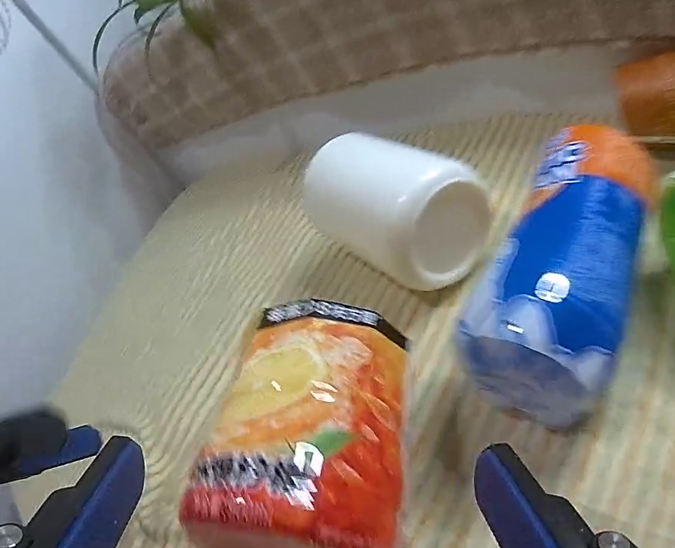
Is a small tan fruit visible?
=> No.
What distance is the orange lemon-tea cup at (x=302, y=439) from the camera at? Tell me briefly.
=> The orange lemon-tea cup at (x=302, y=439) appears at a camera distance of 0.145 m.
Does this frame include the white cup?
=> Yes.
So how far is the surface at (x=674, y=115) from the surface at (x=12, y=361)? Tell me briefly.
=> Between the surface at (x=674, y=115) and the surface at (x=12, y=361), the distance is 0.681 m.
